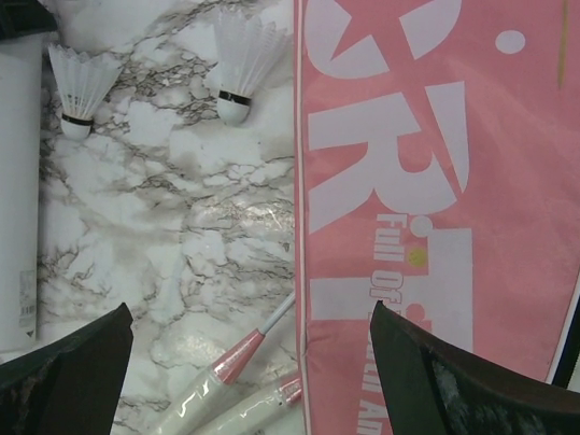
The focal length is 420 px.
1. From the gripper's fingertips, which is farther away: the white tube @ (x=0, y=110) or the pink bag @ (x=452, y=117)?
the white tube
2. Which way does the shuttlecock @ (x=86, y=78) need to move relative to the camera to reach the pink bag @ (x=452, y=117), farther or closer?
closer
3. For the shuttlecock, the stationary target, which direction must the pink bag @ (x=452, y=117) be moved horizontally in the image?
left
